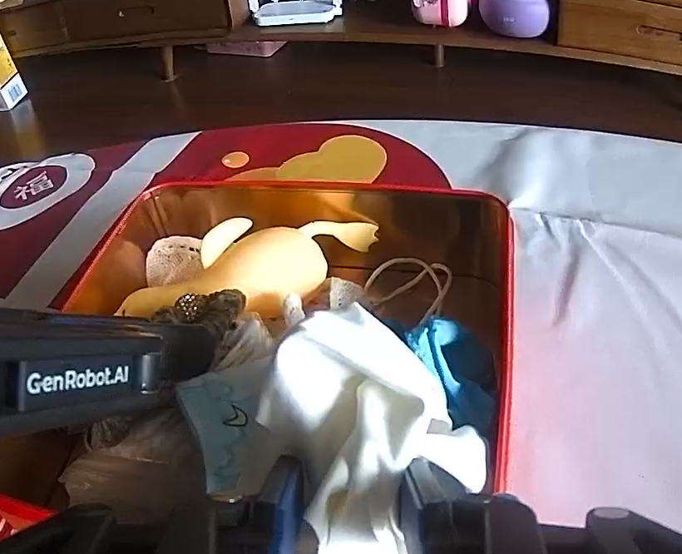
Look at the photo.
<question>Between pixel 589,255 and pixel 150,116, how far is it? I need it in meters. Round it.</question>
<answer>About 1.49 m</answer>
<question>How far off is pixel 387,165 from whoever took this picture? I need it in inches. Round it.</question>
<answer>About 16 in</answer>
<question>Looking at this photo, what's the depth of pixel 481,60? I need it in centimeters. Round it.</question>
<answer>About 161 cm</answer>
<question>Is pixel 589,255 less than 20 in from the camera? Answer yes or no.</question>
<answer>Yes</answer>
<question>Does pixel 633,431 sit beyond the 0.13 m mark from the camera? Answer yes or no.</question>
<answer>Yes</answer>
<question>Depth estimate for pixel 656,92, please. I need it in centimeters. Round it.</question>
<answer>About 144 cm</answer>
